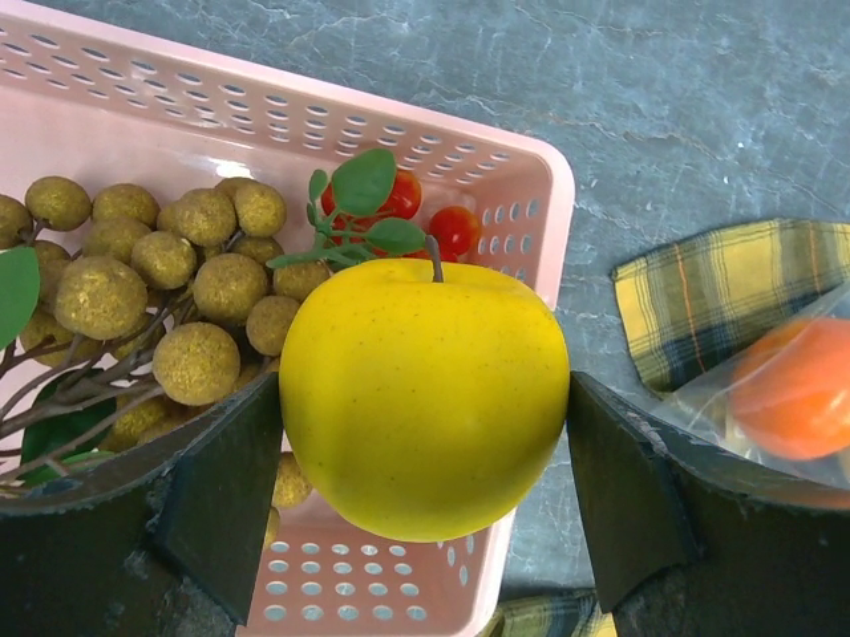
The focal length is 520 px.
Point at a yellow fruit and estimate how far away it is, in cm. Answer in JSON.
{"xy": [423, 388], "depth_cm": 10.9}
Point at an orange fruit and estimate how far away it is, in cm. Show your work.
Pixel: (789, 394)
Endpoints: (789, 323), (789, 459)
Size in pixels = 459 - 323 = 136 px
Real size ~ 7.6 cm
Depth = focal length * real size / size in pixels = 520 * 7.6 / 136 = 29.1 cm
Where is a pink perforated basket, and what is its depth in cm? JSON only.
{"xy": [108, 105], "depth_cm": 22.3}
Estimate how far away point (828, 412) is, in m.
0.27
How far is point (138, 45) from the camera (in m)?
0.16
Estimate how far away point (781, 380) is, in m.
0.27
